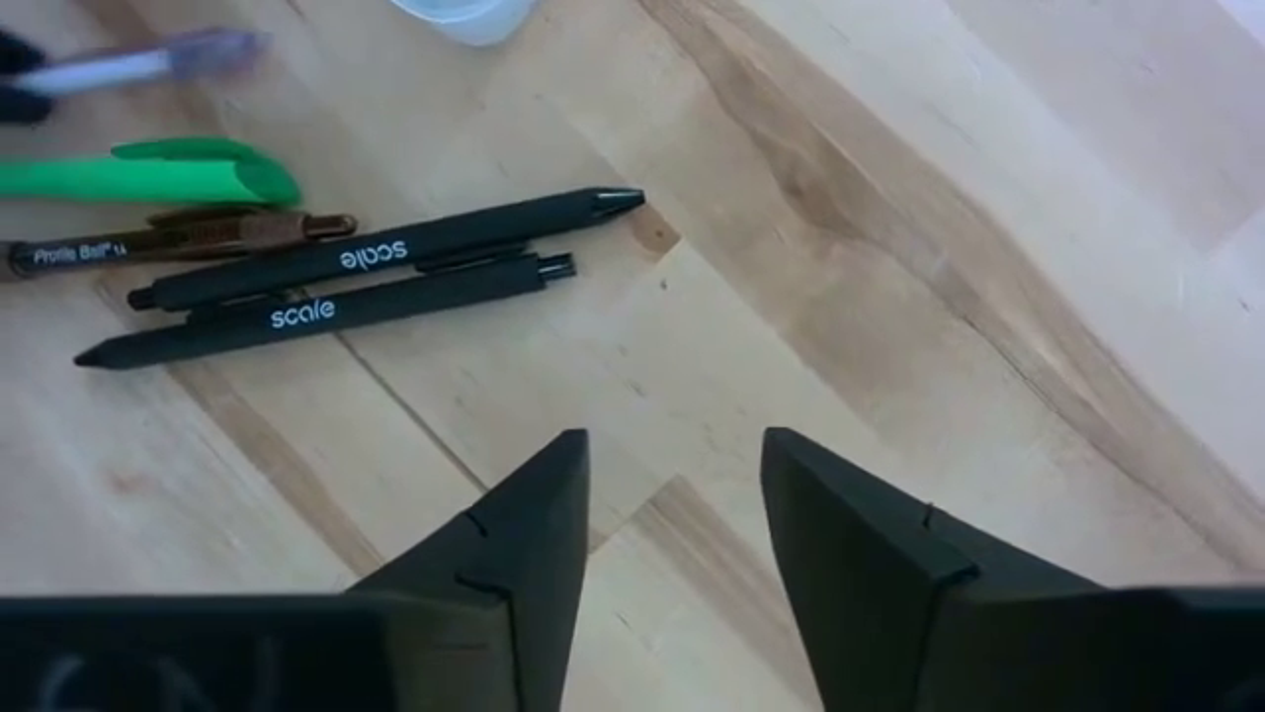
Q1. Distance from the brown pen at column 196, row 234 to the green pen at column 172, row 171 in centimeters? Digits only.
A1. 1.7

